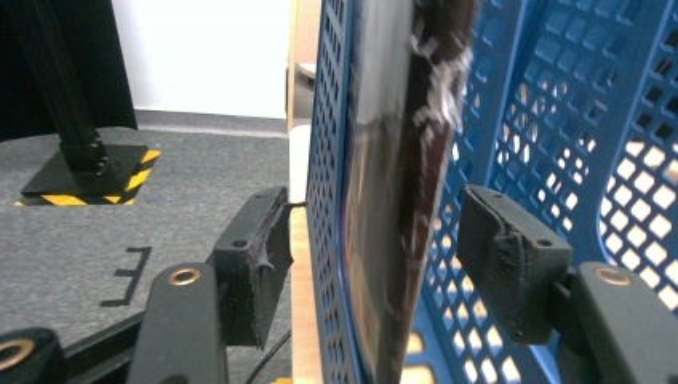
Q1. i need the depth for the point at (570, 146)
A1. about 0.23 m

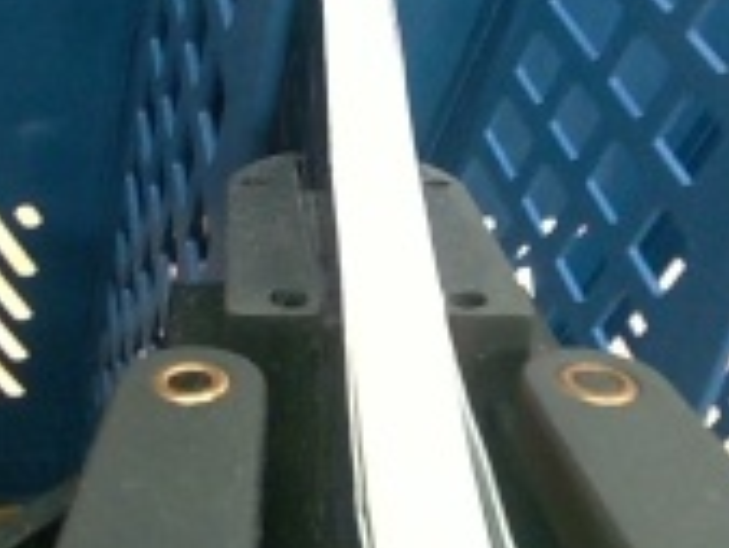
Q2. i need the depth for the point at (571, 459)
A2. about 0.07 m

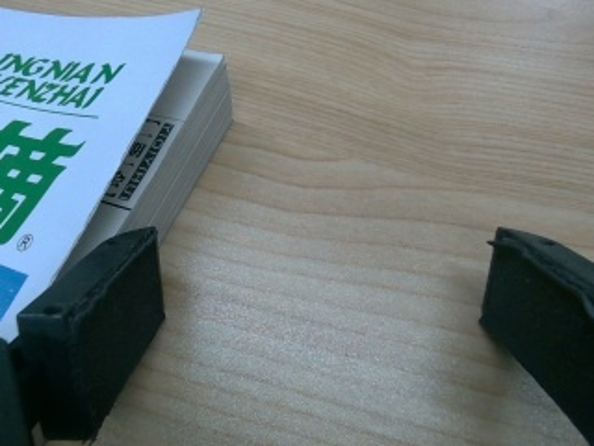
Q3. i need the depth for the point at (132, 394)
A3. about 0.09 m

